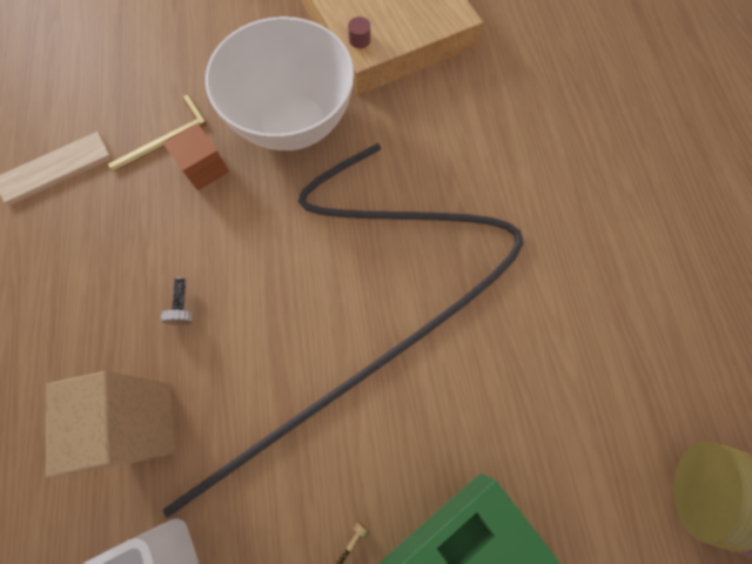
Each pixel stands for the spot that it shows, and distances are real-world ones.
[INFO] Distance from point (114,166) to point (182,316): 13.9 cm
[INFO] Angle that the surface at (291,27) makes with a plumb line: 8°
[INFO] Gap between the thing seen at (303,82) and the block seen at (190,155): 1.8 cm
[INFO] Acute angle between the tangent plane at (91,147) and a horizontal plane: 0°
